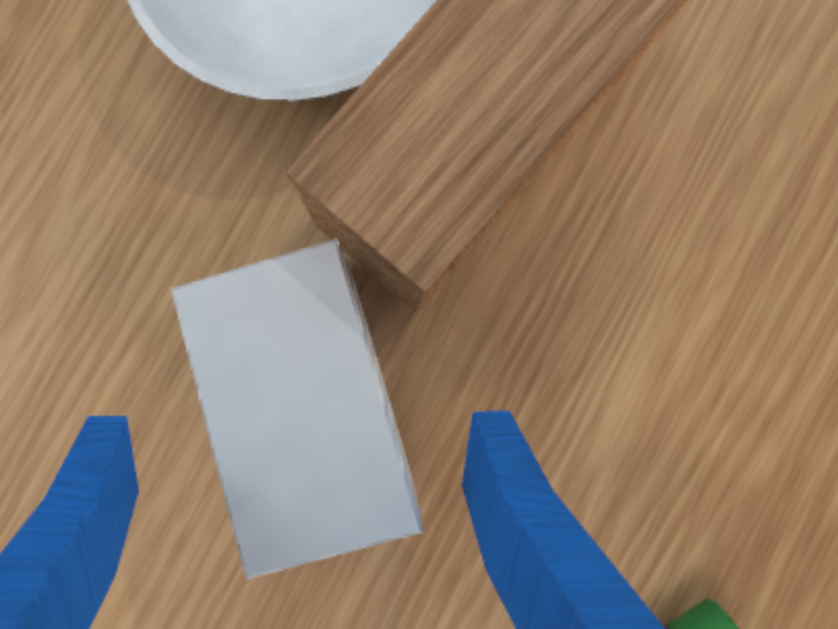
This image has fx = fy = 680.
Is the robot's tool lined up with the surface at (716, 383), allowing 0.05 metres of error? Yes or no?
no
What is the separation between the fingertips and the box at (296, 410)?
0.013 metres
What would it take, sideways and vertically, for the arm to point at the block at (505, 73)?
right: 0.043 metres, up: 0.080 metres
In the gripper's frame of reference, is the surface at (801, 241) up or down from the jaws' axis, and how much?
up: 0.029 metres
